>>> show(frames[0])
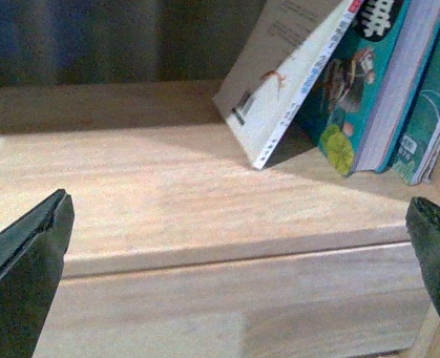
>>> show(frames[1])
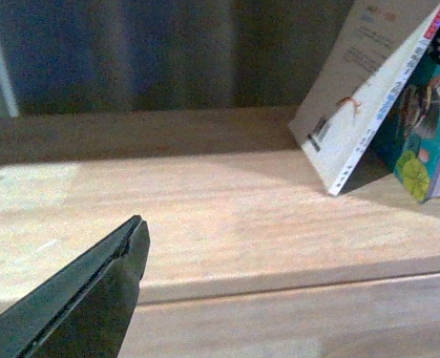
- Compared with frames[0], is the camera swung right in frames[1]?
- No
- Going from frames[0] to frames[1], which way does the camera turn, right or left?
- Left
